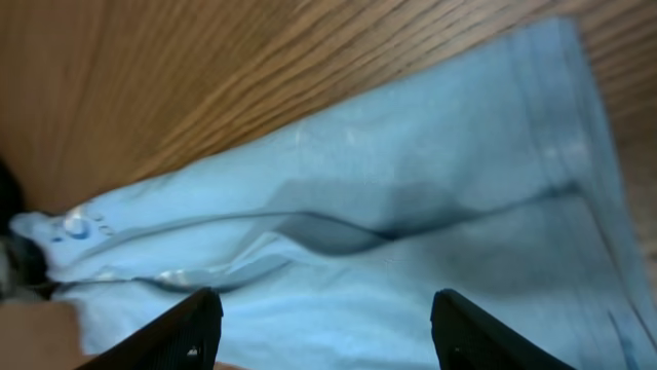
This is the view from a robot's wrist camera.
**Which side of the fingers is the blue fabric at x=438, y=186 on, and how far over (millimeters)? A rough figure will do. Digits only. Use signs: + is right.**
57

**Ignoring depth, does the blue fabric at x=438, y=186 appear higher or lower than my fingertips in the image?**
higher

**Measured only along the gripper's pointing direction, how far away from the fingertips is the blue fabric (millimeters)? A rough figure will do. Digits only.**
81

